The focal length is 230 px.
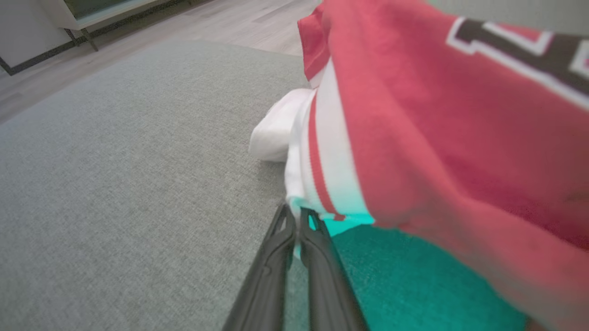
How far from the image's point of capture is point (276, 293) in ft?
0.20

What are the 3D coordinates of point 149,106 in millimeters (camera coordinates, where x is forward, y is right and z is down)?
(208, -135, -72)

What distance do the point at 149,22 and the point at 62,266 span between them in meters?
2.36

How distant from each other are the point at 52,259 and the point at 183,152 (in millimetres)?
95

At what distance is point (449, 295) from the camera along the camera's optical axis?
0.09 metres

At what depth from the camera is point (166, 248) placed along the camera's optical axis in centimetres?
11.5

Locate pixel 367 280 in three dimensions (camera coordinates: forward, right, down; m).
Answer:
(0.095, 0.031, 0.040)

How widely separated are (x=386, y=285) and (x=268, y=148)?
84mm

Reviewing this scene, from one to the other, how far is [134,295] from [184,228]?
0.04m

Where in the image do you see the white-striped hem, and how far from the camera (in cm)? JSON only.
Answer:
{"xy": [317, 184], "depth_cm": 8.0}

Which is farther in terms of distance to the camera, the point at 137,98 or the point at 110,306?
the point at 137,98

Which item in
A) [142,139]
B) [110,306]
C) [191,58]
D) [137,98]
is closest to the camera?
[110,306]

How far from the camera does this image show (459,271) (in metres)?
0.09

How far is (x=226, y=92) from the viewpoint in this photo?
210 millimetres

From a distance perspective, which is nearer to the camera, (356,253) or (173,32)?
(356,253)

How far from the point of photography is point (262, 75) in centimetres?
23.0

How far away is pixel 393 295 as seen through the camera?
0.295 ft

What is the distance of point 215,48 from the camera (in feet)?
1.01
